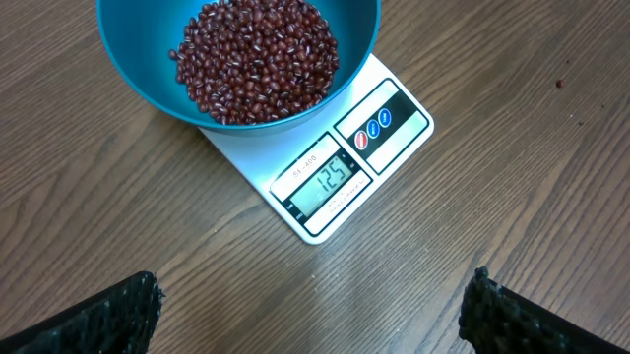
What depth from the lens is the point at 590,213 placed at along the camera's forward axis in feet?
0.949

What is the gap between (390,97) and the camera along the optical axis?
0.901 feet

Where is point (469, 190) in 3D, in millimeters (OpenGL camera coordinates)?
(136, -11, -284)

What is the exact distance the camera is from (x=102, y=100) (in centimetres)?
27.9

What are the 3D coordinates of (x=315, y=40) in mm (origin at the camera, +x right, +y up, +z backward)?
(-1, 104, -242)

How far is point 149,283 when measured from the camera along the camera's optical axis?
9.1 cm

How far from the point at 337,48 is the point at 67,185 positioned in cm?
24.7

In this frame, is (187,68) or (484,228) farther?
(484,228)

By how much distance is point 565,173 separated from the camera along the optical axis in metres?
0.295

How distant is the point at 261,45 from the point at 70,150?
0.187m

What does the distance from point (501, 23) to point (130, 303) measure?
385mm

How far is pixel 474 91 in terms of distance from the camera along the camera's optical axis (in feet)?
0.996

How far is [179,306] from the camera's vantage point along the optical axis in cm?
24.9

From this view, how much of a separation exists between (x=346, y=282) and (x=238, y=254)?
91 millimetres

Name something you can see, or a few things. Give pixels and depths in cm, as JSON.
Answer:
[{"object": "display", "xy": [327, 177], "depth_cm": 26.0}]

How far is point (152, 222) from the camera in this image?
260mm

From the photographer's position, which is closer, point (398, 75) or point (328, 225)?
point (328, 225)

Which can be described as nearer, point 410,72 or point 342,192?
point 342,192
